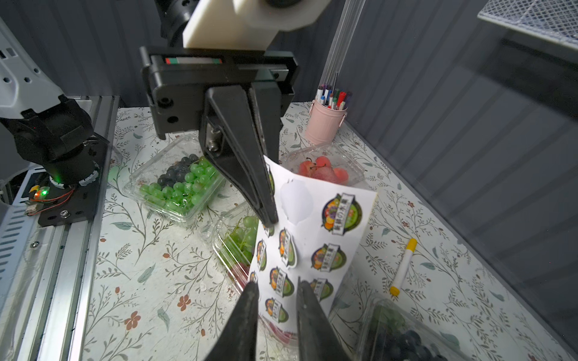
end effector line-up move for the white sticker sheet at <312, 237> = right: 1.6 centimeters, up: 1.6 centimeters
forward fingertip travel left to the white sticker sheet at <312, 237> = 1.8 centimeters
